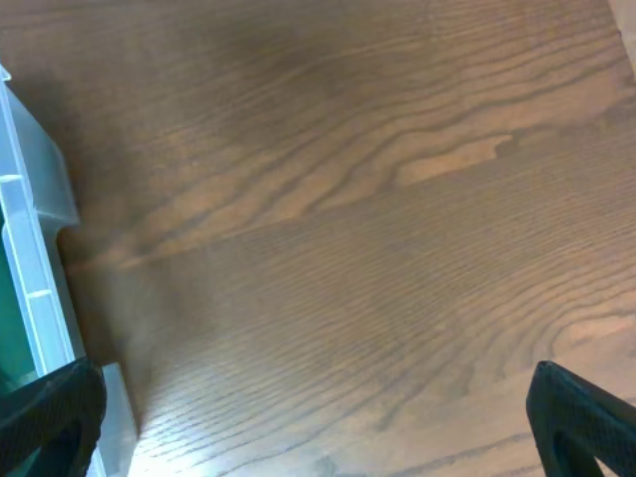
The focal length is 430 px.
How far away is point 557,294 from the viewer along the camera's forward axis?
382 mm

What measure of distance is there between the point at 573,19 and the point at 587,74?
57 mm

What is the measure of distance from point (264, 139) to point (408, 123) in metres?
0.124

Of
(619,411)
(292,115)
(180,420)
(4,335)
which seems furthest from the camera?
(292,115)

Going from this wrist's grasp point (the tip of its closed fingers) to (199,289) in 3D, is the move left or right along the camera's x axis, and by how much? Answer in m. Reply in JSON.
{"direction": "left", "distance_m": 0.087}

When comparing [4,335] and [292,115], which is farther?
[292,115]

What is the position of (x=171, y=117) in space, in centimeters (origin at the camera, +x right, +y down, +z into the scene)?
(-11.2, -9.3, 32.7)

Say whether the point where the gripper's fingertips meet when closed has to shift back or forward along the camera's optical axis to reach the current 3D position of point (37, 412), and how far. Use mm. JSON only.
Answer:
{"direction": "back", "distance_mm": 23}

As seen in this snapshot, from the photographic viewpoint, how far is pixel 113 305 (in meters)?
0.306

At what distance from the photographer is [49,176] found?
0.239 meters

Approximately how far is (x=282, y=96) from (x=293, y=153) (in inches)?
1.87

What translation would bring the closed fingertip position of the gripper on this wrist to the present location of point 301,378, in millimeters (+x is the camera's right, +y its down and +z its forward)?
(-12, 72, 233)

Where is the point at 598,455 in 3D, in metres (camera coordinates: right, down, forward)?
(0.048, 0.037, 0.074)

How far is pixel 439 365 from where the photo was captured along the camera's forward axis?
352mm

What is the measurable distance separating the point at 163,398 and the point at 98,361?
0.053m

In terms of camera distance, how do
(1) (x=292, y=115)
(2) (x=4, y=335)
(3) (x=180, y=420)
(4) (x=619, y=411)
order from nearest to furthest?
(4) (x=619, y=411)
(2) (x=4, y=335)
(3) (x=180, y=420)
(1) (x=292, y=115)

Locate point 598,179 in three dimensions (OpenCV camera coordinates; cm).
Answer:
(26.3, -5.5, 40.2)

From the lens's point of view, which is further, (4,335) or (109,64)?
(109,64)

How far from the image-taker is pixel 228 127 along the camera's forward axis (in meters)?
0.335

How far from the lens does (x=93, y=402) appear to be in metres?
0.090

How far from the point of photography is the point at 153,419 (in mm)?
305

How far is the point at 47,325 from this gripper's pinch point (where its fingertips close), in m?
0.138

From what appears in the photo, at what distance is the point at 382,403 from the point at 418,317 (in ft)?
0.242

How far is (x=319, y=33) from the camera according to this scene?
358mm

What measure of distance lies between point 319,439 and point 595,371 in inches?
10.04

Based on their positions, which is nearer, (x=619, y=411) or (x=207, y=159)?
(x=619, y=411)

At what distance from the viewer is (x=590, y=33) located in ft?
1.363
